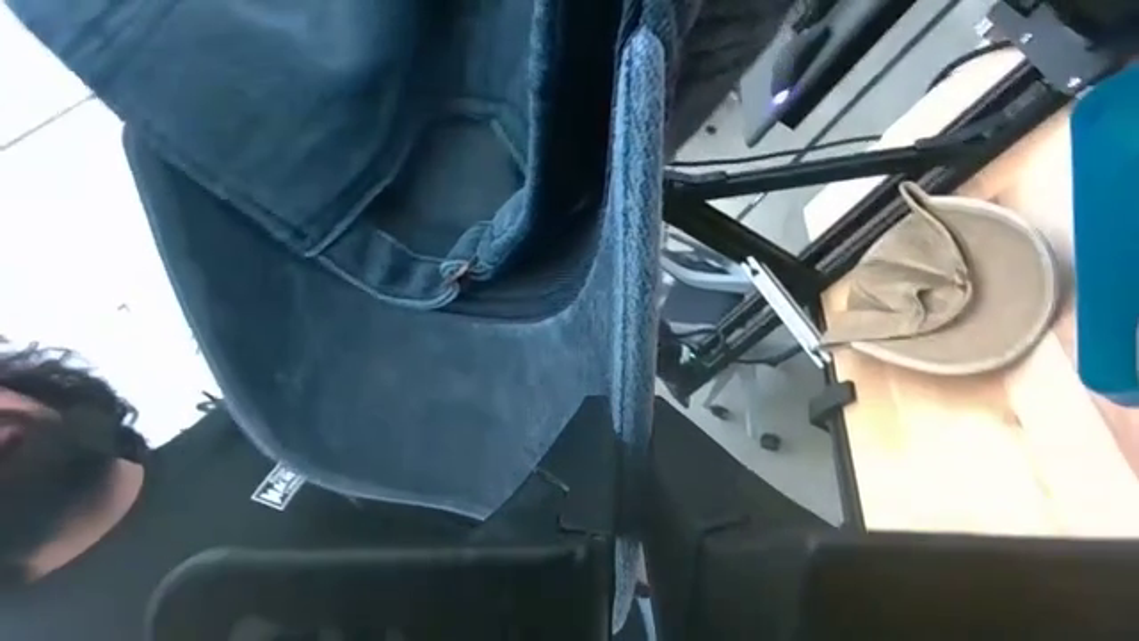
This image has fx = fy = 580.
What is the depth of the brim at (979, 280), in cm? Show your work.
Actual size ≈ 14.4 cm
Edges: (931, 373), (1015, 213)
Apparent size = √((1015 − 931)² + (373 − 213)²) = 181 px
Depth = focal length × actual size ÷ apparent size = 580 × 14.4 ÷ 181 = 46.1 cm
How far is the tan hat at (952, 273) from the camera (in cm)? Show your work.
Actual size ≈ 15.5 cm
Edges: (925, 370), (973, 201)
Apparent size = √((973 − 925)² + (370 − 201)²) = 176 px
Depth = focal length × actual size ÷ apparent size = 580 × 15.5 ÷ 176 = 51.1 cm
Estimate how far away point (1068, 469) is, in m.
0.388
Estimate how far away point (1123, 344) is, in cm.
35.5
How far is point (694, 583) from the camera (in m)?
0.065
